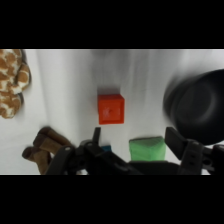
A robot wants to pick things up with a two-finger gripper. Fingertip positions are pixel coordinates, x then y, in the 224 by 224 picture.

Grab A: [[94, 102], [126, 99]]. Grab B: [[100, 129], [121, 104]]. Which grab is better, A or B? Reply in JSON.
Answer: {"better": "A", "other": "finger_hits_object"}

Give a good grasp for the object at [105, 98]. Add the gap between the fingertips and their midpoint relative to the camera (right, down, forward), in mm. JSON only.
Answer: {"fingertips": [[94, 108], [126, 107]], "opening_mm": 77, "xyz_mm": [-3, -9, 283]}

